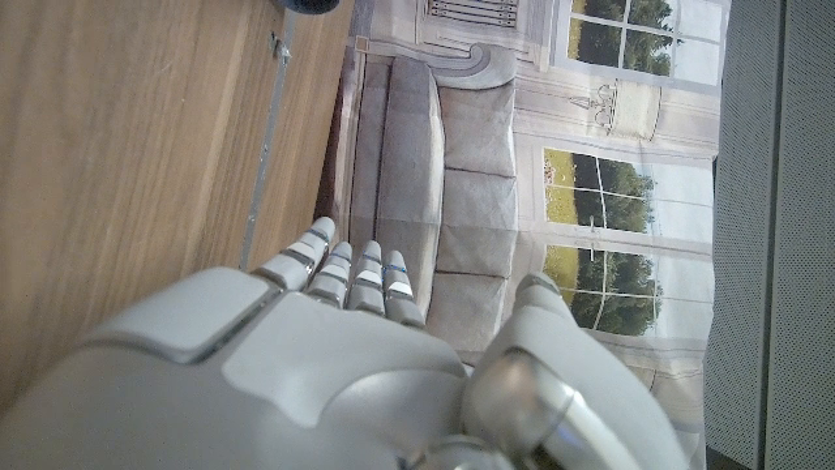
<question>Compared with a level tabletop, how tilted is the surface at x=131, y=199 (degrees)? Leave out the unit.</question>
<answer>0</answer>
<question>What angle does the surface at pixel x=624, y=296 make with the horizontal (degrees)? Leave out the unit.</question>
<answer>89</answer>
